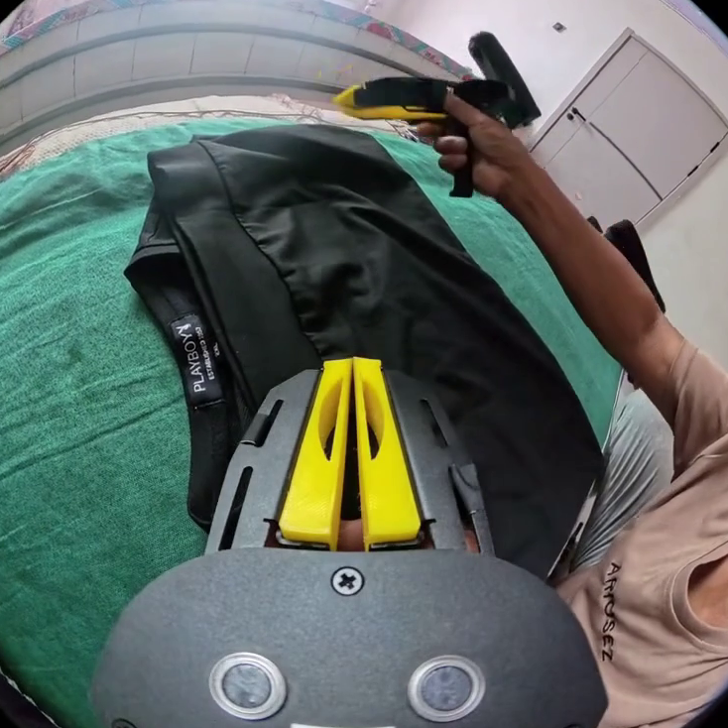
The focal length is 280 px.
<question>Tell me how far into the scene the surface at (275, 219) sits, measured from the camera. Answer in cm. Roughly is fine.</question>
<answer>approximately 27cm</answer>
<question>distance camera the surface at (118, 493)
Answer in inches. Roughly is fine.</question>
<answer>approximately 5in</answer>
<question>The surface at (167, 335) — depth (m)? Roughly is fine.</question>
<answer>approximately 0.19m</answer>
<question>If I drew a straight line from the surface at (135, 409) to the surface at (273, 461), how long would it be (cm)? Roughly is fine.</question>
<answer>approximately 16cm</answer>
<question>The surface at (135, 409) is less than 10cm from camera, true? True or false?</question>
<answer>false</answer>
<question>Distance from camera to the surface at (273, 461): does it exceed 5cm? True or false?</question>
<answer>true</answer>
